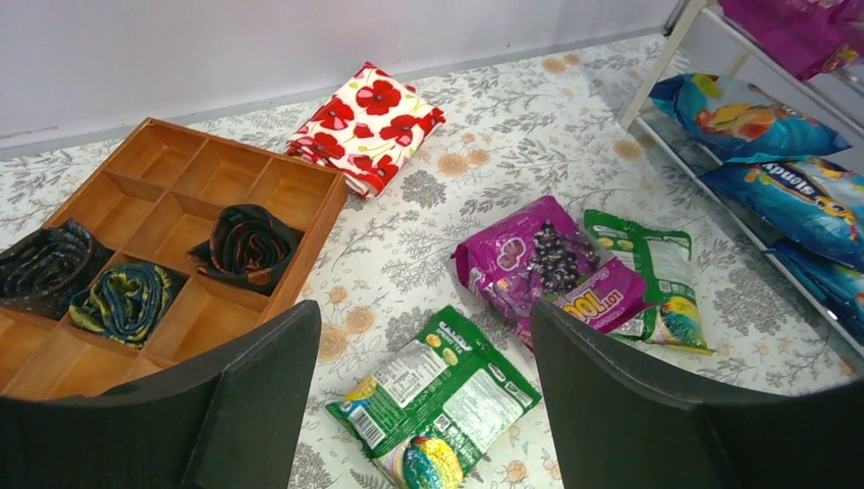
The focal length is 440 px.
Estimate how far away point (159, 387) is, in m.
0.073
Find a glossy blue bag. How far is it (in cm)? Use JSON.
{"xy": [805, 194], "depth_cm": 51.2}
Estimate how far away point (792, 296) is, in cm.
52.5
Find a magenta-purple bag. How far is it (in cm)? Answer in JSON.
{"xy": [529, 260], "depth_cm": 45.6}
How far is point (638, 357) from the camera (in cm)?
9.3
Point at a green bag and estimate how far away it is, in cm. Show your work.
Position in the image: (427, 412)
Edge pixels: (375, 462), (495, 349)
Size in the image = sqrt((495 - 375)^2 + (462 - 349)^2) = 165 px
Actual size ≈ 15.7 cm
Depth = focal length * actual size / size in the image = 440 * 15.7 / 165 = 41.9 cm
